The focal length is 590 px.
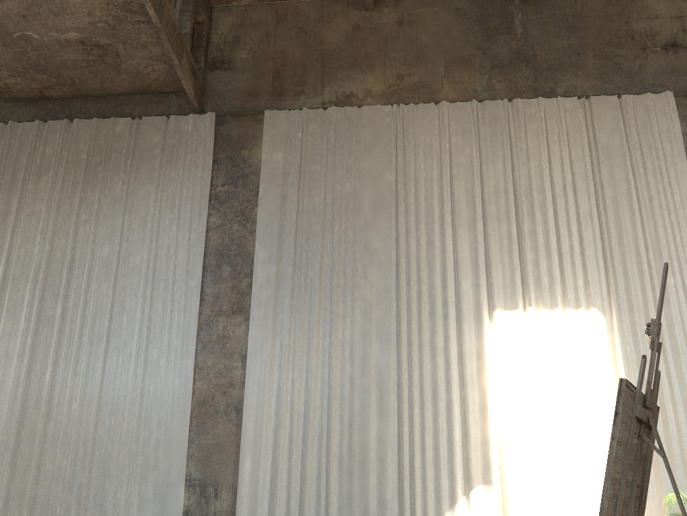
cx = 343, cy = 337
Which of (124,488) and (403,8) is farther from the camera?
(403,8)

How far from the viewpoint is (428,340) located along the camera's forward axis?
32.4 feet

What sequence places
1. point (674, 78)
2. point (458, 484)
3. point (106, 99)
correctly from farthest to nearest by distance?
point (106, 99)
point (674, 78)
point (458, 484)

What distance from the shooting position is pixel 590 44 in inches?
456

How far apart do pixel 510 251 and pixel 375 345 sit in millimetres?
2879

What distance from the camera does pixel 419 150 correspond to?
10933mm

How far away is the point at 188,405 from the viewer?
987 centimetres

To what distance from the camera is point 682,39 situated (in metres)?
11.4

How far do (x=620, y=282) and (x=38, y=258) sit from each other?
1037cm

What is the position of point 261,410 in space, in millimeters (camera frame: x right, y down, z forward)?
(-1350, 1187, 9687)

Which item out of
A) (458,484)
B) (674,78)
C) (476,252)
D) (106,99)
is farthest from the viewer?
(106,99)

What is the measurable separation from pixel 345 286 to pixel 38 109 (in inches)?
301

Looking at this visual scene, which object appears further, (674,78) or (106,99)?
(106,99)

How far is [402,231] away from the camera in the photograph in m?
10.5

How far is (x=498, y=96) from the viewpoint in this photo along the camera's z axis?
11.4 meters

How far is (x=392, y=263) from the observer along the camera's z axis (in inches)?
406

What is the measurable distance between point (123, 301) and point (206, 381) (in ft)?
7.11

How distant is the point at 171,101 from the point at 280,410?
688 centimetres

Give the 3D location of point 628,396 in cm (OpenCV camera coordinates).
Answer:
(112, 23, 231)

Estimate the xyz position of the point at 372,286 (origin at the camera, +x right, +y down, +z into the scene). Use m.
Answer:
(0.49, -0.89, 10.21)

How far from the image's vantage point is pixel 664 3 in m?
11.7

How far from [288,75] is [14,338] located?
727cm

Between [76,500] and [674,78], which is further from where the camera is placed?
[674,78]
